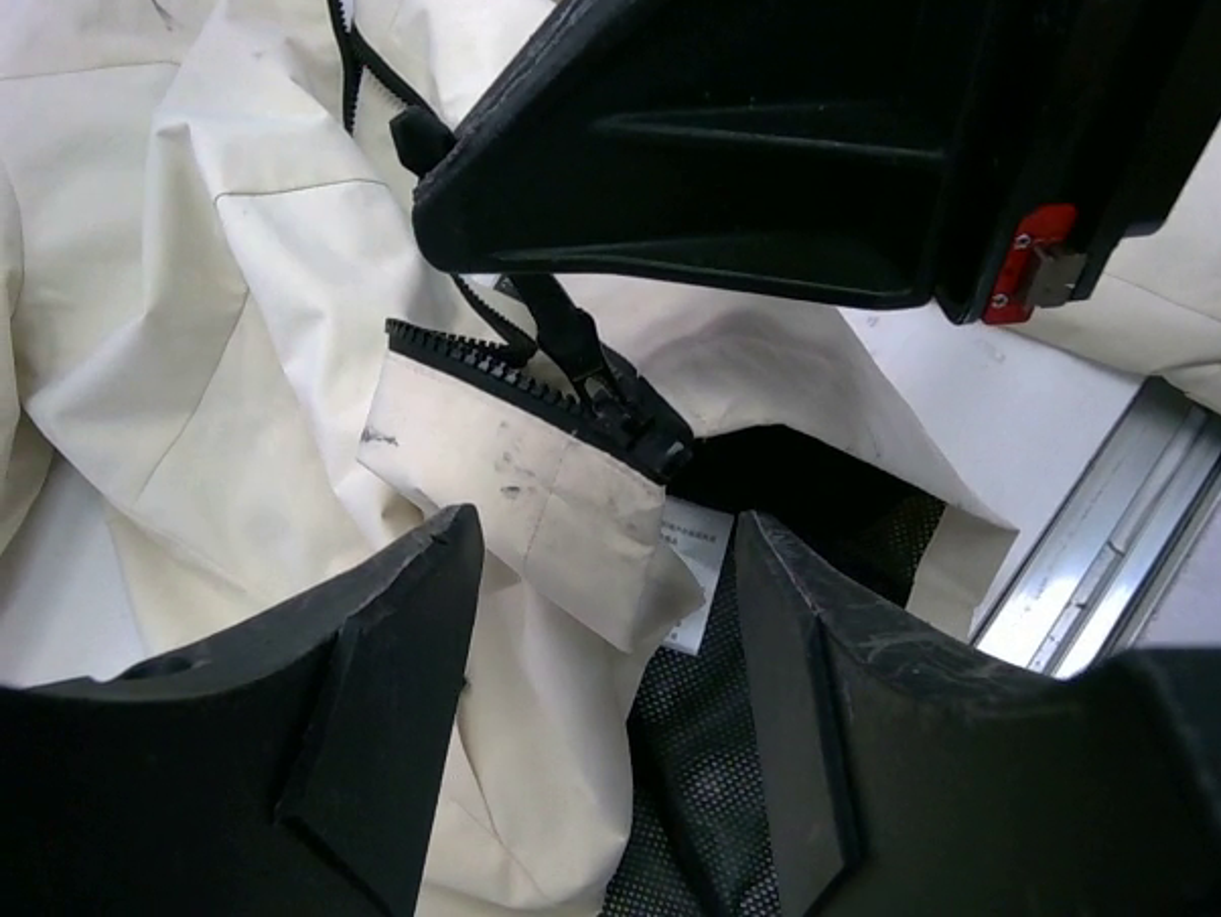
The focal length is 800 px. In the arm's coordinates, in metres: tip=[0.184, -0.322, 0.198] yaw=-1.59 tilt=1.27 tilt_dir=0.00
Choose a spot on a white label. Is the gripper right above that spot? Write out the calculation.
White label: pixel (696, 532)
Going straight down, the gripper lands at: (654, 647)
Gap right in the image ≈ 0.017 m
Gap up in the image ≈ 0.045 m
Image right, in the arm's axes = (cos(yaw), sin(yaw)) = (cos(-1.59), sin(-1.59)) = (-0.019, -1.000)
Image up, in the arm's axes = (-sin(yaw), cos(yaw)) = (1.000, -0.019)
Move = gap right × image right + gap up × image up = 0.017 × (-0.019, -1.000) + 0.045 × (1.000, -0.019) = (0.045, -0.018) m
Target = tip + move = (0.184, -0.322) + (0.045, -0.018) = (0.229, -0.340) m
Length of the move = √(0.045² + (-0.018)²) = 0.048 m
Lined up (within 0.02 m)? 0.048 ≥ 0.02, so no
